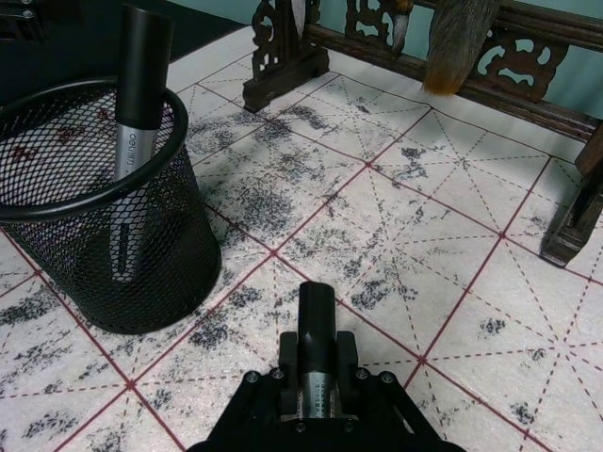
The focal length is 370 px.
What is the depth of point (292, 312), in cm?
19.7
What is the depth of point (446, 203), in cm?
24.2
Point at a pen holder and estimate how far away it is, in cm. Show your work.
Position in the image: (179, 275)
Opposite edges: (72, 83), (133, 332)
Span in the image = √((133 − 72)² + (332 − 83)²) = 256 px
True span ≈ 12.4 cm
Depth = focal length × true span ÷ span in the image = 370 × 12.4 ÷ 256 = 17.9 cm
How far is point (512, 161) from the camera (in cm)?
26.7
